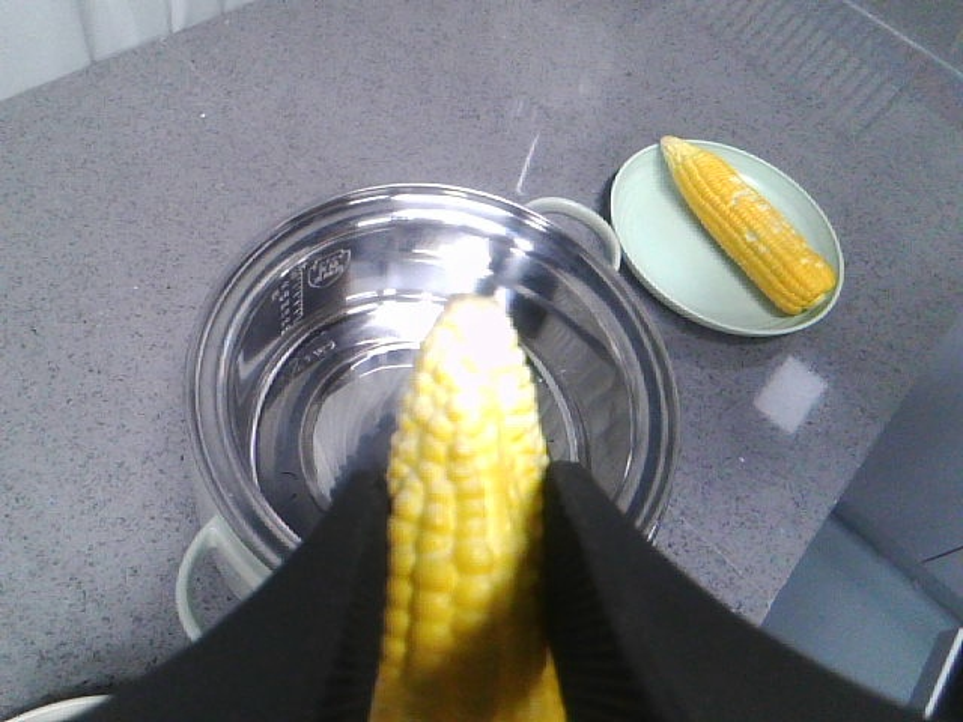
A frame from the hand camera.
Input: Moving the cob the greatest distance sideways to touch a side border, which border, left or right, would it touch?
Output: Left
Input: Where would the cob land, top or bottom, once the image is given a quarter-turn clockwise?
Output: Bottom
